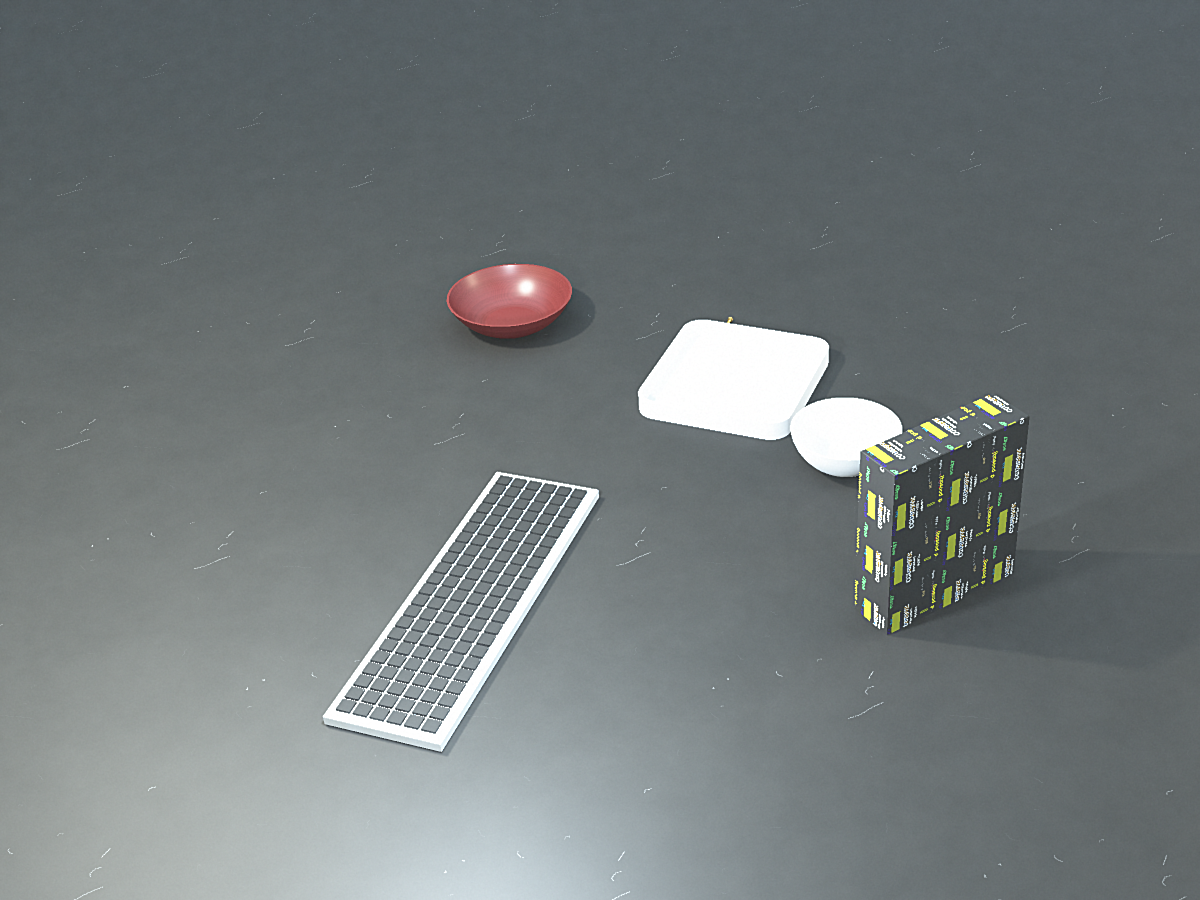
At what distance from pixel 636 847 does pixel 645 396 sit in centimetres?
73.6

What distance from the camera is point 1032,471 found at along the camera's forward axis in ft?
6.49

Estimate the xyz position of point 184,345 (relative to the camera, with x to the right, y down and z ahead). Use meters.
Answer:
(-0.572, -0.144, 2.332)

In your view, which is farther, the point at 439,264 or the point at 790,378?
the point at 439,264

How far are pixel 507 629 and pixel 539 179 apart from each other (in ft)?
3.61

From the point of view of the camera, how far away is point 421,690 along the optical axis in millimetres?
1709

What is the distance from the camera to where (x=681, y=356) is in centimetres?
222.6

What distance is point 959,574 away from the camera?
1777 mm

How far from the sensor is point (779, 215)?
2.54 m

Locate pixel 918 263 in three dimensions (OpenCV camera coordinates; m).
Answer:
(0.451, -0.264, 2.397)

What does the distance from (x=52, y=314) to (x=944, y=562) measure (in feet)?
4.46

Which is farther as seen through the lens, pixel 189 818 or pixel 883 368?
pixel 883 368

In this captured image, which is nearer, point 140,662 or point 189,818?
point 189,818

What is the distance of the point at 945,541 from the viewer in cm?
173.7

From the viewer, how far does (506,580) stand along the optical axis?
1844mm

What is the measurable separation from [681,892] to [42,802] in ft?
2.06

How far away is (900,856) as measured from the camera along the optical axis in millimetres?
1518
